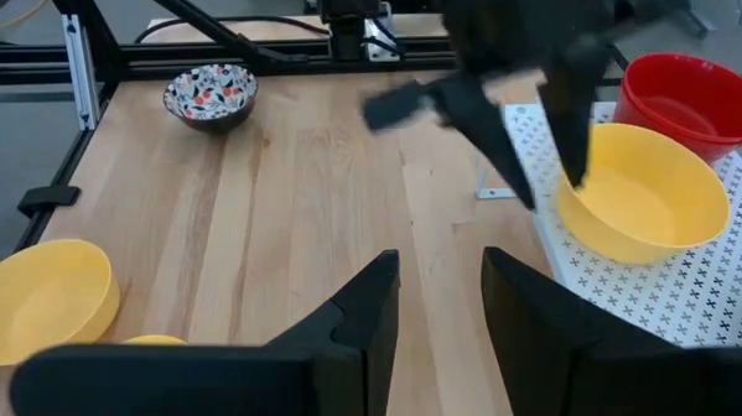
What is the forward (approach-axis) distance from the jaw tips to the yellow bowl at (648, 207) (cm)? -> 21.0 cm.
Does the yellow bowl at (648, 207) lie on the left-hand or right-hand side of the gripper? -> Right.
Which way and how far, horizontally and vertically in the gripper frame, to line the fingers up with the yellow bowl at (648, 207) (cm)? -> 19.6 cm to the right, then 6.9 cm down.
